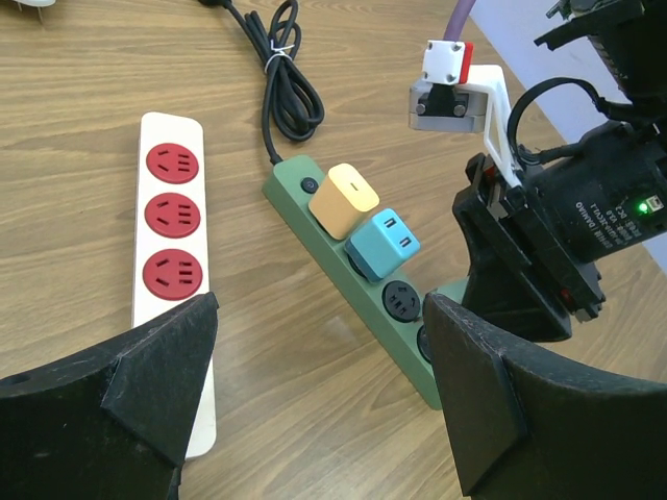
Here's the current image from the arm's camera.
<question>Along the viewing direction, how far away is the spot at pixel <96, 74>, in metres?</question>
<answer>0.341</answer>
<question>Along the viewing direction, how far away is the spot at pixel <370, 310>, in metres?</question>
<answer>0.336</answer>
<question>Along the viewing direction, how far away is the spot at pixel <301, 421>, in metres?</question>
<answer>0.288</answer>
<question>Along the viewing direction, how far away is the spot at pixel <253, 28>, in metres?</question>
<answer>0.420</answer>
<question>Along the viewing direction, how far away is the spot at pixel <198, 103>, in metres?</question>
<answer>0.375</answer>
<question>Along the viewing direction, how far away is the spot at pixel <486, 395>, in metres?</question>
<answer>0.091</answer>
